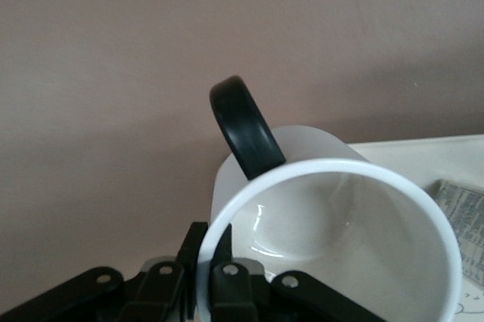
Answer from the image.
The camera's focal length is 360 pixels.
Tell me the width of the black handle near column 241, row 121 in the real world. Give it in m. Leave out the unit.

0.015

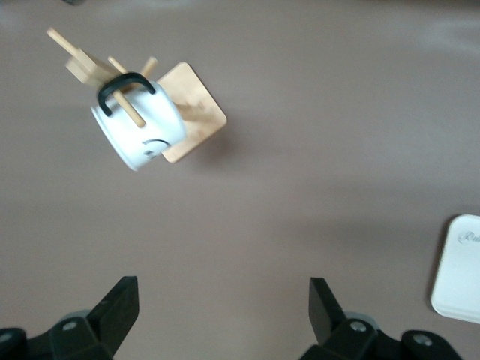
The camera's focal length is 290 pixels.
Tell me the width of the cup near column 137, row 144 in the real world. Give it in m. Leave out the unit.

0.089

